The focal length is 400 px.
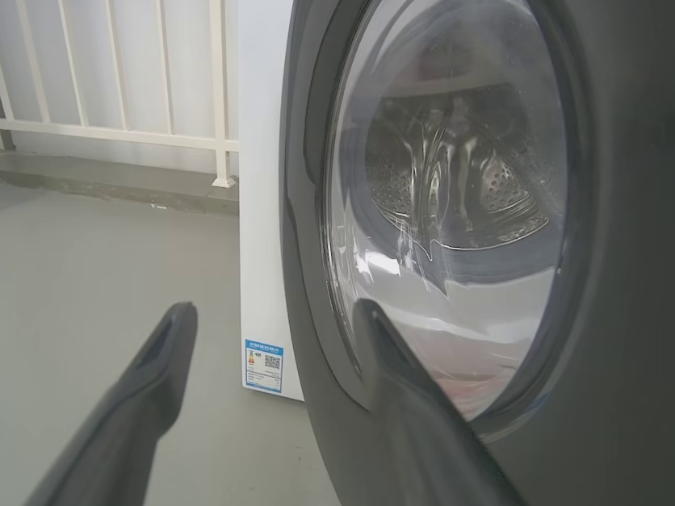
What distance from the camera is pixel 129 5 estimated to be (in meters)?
1.116

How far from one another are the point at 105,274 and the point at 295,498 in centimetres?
67.9

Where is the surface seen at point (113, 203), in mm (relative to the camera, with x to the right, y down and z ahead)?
(-736, -166, 1213)

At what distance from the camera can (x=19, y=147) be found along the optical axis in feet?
4.465

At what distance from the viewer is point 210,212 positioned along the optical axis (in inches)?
50.41

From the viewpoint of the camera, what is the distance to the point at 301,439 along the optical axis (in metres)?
0.634

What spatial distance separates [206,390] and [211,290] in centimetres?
31.0

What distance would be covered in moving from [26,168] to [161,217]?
554mm

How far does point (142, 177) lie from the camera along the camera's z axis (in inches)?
51.12

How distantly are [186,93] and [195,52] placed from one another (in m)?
0.122

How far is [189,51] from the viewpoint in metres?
1.164

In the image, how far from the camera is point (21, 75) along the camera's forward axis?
1.226 m

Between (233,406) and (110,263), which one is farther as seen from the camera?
(110,263)

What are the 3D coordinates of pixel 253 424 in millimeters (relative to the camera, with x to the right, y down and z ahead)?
(-139, 289, 634)

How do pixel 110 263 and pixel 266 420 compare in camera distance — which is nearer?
pixel 266 420

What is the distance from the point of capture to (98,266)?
90.6 cm

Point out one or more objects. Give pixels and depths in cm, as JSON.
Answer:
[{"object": "white railing", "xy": [112, 64], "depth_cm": 119.4}]

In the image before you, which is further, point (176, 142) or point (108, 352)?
point (176, 142)
